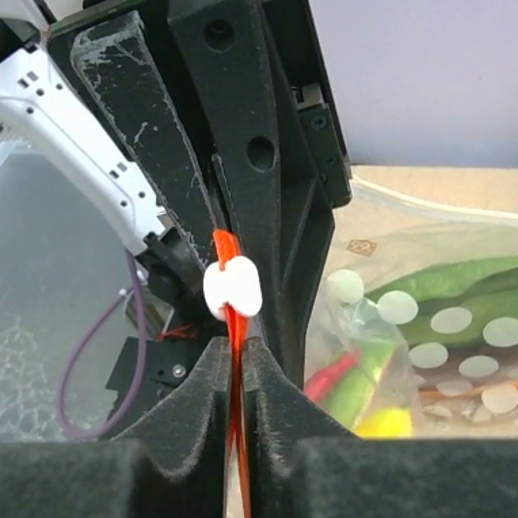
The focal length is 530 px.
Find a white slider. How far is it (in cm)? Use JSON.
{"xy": [233, 286], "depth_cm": 14.3}
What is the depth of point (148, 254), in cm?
49.4
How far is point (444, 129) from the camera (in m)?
0.665
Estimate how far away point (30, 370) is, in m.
0.622
